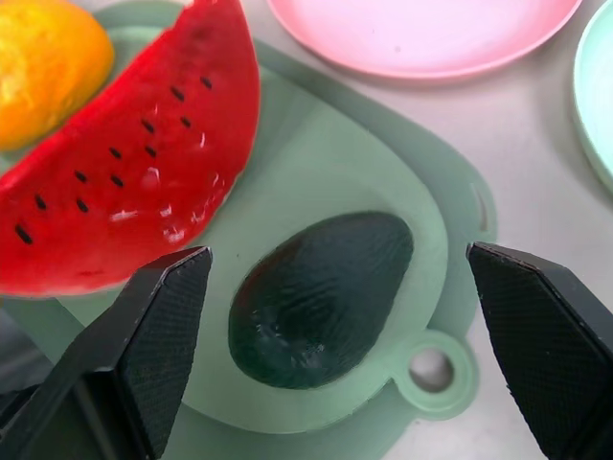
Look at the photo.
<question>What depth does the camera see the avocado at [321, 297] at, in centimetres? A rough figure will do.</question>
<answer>approx. 14 cm</answer>
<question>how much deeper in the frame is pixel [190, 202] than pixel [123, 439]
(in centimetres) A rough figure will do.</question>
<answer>approx. 12 cm</answer>
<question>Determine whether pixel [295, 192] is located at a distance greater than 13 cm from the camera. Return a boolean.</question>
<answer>true</answer>
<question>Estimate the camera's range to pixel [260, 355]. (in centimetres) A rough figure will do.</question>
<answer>approx. 14 cm</answer>
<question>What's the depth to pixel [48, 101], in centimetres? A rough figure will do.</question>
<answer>approx. 20 cm</answer>
